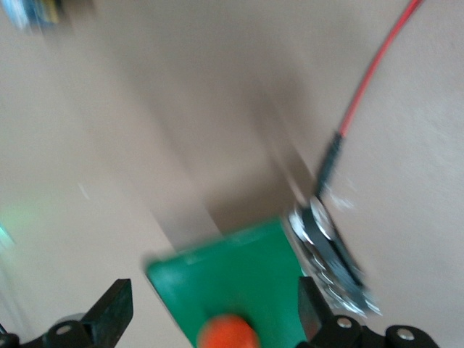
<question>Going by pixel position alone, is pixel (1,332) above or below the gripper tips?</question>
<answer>below</answer>
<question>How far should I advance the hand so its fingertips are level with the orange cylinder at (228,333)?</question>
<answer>2.8 in</answer>
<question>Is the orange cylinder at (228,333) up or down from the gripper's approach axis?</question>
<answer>down</answer>
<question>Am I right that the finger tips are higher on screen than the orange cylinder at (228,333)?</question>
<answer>yes</answer>
